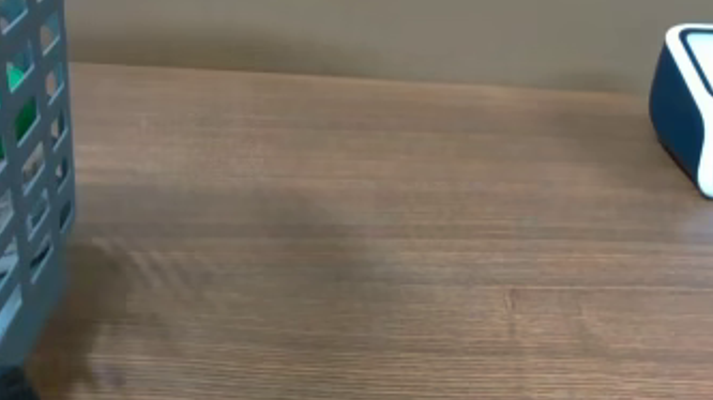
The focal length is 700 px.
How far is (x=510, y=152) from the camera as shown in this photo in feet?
1.699

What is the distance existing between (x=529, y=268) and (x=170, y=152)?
0.266 m

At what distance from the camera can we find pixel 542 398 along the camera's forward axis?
1.061 feet

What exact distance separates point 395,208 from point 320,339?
0.413 feet

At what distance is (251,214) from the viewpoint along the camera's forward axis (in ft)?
1.457

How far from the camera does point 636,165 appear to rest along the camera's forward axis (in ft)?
1.663

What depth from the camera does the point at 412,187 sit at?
477 mm

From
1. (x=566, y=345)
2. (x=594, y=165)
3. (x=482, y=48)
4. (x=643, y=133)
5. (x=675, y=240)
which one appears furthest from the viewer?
(x=482, y=48)

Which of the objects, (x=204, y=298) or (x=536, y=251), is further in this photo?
(x=536, y=251)

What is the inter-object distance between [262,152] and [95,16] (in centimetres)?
23.5

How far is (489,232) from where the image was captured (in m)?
0.435

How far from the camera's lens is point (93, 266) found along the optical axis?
0.401 m

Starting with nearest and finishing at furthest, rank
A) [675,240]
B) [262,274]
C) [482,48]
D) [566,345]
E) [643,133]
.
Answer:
[566,345]
[262,274]
[675,240]
[643,133]
[482,48]

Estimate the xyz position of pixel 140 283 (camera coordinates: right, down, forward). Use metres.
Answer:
(-0.117, 0.045, 0.390)

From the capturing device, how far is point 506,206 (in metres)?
0.459

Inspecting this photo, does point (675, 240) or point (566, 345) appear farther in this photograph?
point (675, 240)

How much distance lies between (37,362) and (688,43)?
0.464 m

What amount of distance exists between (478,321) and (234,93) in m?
0.324

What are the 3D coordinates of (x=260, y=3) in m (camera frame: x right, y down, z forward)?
(-0.083, -0.171, 0.601)

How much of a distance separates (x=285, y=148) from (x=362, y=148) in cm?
5.7

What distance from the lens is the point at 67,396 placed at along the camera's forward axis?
323 millimetres

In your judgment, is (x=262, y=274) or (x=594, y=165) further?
(x=594, y=165)

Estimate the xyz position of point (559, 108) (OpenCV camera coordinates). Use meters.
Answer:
(0.177, -0.080, 0.589)
